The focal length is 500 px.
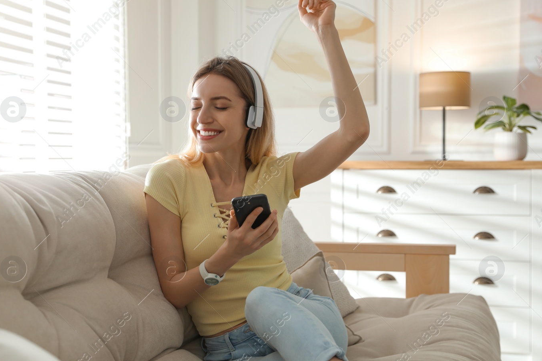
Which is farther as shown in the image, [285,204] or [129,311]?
[285,204]

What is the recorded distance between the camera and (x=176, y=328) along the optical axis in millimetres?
1080

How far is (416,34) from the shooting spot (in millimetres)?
3108

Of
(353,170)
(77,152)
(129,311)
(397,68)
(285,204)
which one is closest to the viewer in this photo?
(129,311)

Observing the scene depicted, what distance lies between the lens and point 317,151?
1.32m

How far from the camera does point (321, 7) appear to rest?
4.33ft

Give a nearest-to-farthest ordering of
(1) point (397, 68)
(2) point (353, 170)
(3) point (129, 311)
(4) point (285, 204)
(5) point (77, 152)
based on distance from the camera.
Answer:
(3) point (129, 311), (4) point (285, 204), (5) point (77, 152), (2) point (353, 170), (1) point (397, 68)

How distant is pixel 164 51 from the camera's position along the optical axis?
9.93ft

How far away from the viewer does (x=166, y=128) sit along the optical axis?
3.09 m

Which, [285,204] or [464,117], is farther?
[464,117]

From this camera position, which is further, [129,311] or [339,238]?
[339,238]

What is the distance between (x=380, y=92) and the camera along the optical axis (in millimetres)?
3183

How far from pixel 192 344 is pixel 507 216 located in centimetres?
190

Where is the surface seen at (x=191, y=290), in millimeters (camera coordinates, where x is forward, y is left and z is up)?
(1079, 174, -242)

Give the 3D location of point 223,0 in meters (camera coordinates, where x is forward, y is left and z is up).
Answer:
(3.40, 0.32, 1.23)

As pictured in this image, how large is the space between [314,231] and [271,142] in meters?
1.93

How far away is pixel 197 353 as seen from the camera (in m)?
1.15

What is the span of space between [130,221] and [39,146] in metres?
1.09

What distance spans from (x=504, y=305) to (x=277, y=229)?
1865 mm

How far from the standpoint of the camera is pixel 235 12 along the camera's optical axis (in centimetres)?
338

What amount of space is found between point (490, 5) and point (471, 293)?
1.69 m

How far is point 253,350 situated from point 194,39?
2.45 meters

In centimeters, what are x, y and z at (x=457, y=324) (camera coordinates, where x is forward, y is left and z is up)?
(143, -53, -41)
